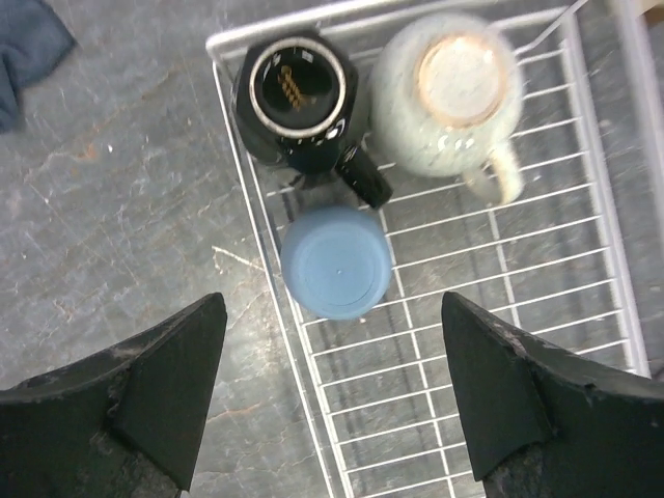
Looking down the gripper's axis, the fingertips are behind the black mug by 10 cm.
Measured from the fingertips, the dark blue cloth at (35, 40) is 36 cm away.
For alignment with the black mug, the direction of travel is left.
